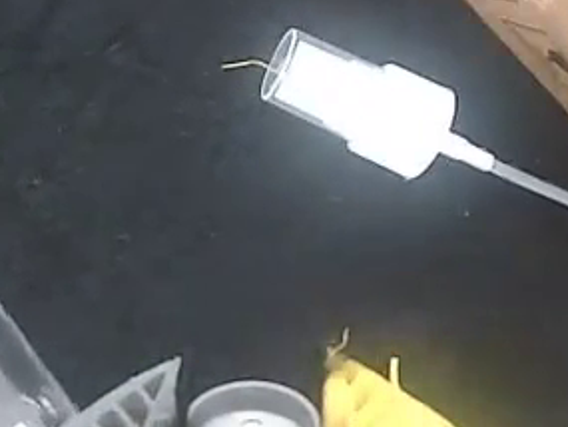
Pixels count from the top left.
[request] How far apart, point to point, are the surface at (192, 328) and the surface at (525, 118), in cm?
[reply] about 10.6 cm
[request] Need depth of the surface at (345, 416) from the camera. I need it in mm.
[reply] about 121 mm
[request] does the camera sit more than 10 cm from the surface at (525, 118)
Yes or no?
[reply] yes
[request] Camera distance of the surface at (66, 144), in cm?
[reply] about 22.1 cm
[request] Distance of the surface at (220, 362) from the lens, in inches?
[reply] about 9.6 in
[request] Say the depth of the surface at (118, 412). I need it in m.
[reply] about 0.117 m
